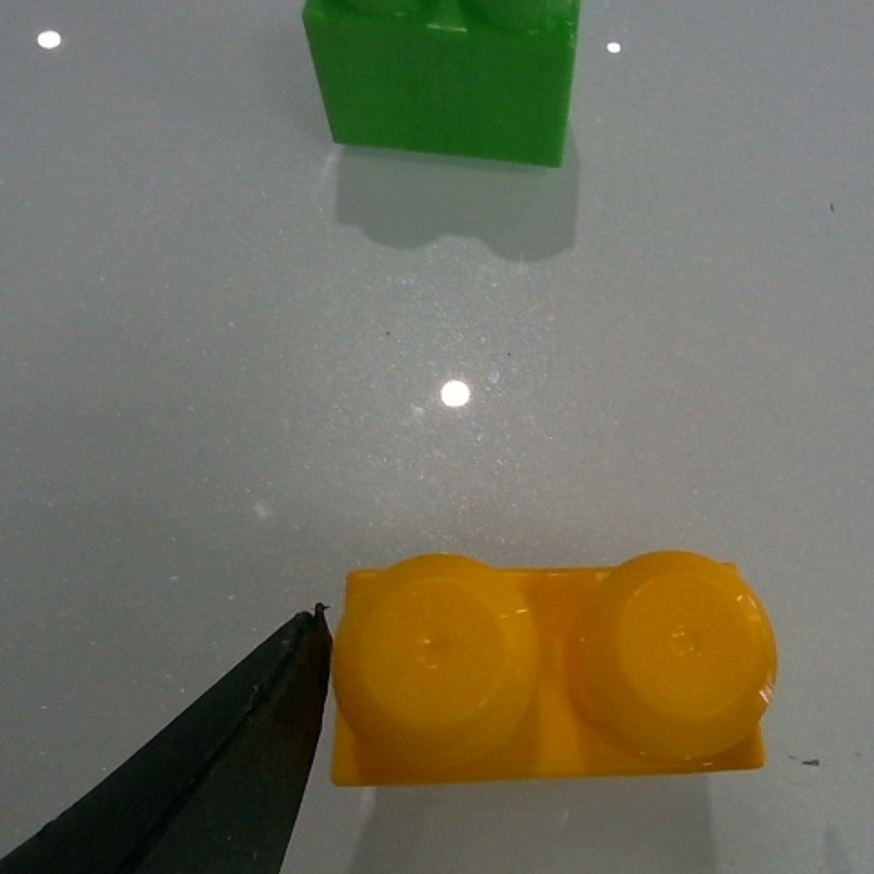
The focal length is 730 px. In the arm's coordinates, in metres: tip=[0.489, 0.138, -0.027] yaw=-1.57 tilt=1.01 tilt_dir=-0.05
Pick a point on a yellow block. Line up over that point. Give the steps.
Yellow block: pixel (548, 665)
Going straight down, the gripper lands at: (602, 600)
Gap right in the image ≈ -0.008 m
Gap up in the image ≈ -0.008 m
Image right, in the arm's axes = (cos(yaw), sin(yaw)) = (cos(-1.57), sin(-1.57)) = (0.001, -1.000)
Image up, in the arm's axes = (-sin(yaw), cos(yaw)) = (1.000, 0.001)
Move = gap right · image right + gap up · image up = -0.008 · (0.001, -1.000) + (-0.008) · (1.000, 0.001) = (-0.008, 0.008) m
Goal = tip + move = (0.489, 0.138) + (-0.008, 0.008) = (0.481, 0.146) m
Distance to move = √((-0.008)² + 0.008²) = 0.011 m
Lined up before moving (within 0.02 m)? 0.011 < 0.02, so yes
